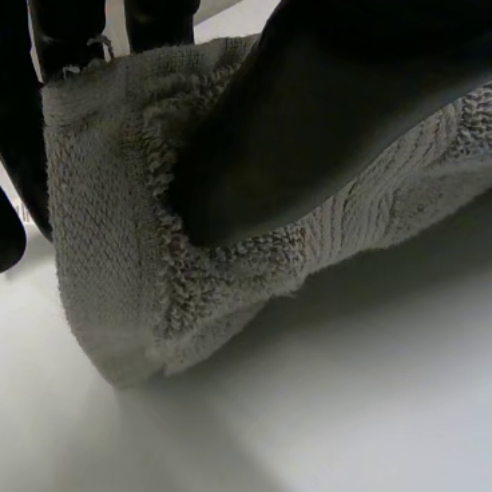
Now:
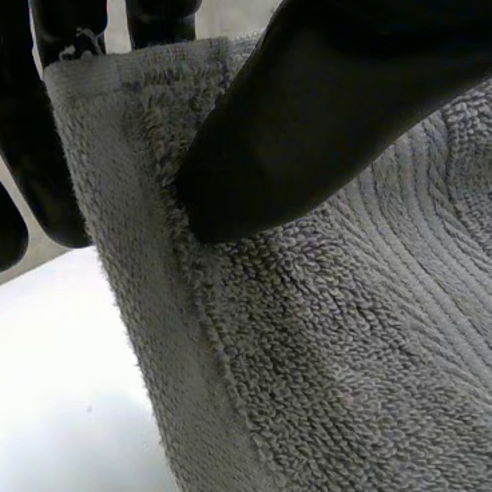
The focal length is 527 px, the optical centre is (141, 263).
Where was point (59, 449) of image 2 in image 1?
out of view
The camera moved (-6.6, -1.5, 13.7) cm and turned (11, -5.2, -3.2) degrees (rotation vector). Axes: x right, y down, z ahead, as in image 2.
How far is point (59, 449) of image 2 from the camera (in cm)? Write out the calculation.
In image 1: out of view, so can't triangulate
Depth ≈ 27.0 cm
